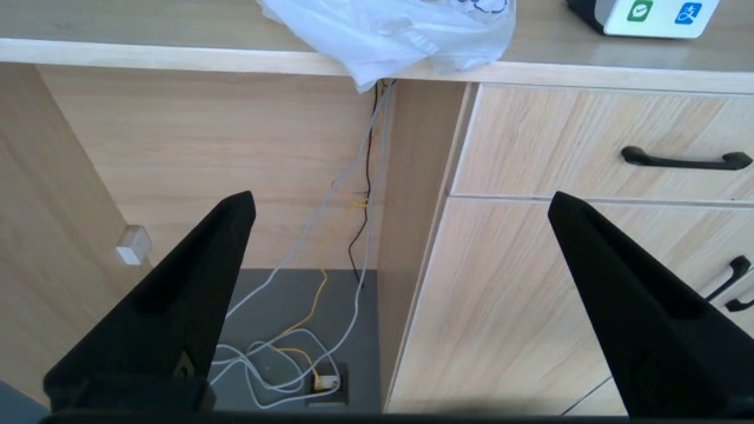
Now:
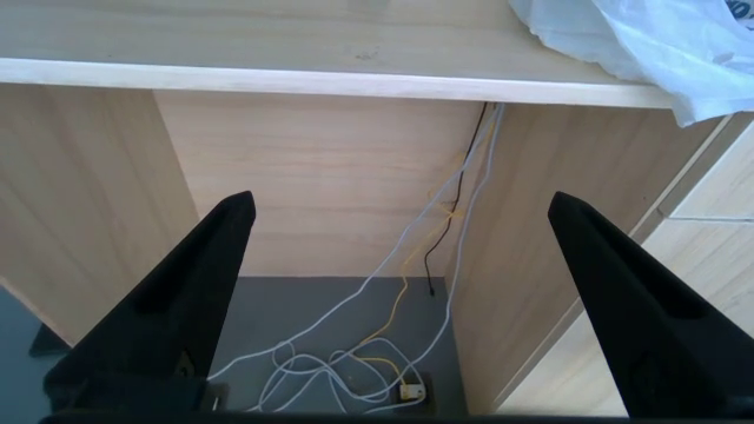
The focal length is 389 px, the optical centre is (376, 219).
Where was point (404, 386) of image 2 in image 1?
[318, 377]
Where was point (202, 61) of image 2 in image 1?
out of view
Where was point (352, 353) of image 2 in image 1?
[272, 344]
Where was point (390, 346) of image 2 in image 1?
[311, 337]
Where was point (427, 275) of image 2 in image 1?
[352, 267]
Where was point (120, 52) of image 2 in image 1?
out of view
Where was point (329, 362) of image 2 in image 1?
[246, 352]
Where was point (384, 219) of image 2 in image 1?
[302, 210]
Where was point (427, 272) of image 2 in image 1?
[352, 265]
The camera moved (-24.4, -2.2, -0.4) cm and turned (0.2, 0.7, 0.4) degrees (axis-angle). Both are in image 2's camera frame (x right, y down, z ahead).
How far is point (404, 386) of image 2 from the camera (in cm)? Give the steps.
Same point in image 1: (318, 377)
Lens distortion: small
With the camera's turn undone = (318, 377) rotated by (-0.2, -0.7, -0.4) degrees = (314, 379)
Parallax in x = 314 - 404 = -90 px
Pixels from centre = 314 - 376 = -62 px
Depth = (focal length * move right - pixels from centre * move ahead) / parallax = (389 * (-24.4) - (-62) * (-0.4)) / (-90) = (-9491.6 - 24.8) / (-90) = -9516.4 / (-90) = 105.7 cm
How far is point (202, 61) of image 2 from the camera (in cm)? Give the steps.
Same point in image 1: out of view, so can't triangulate
Depth by eye ≈ 26.6 cm
